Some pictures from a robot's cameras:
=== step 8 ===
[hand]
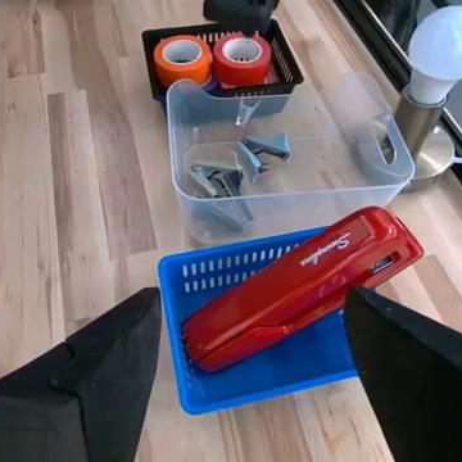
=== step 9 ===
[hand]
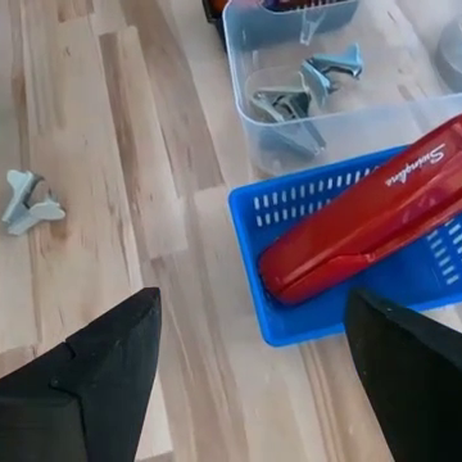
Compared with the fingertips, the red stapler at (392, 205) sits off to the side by 84 mm to the right.
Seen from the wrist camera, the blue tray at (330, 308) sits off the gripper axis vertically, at 106 mm down.
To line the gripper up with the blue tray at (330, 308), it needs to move 69 mm to the right.
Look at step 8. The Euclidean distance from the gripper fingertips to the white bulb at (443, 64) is 316 mm.
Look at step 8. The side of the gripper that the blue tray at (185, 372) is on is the left.
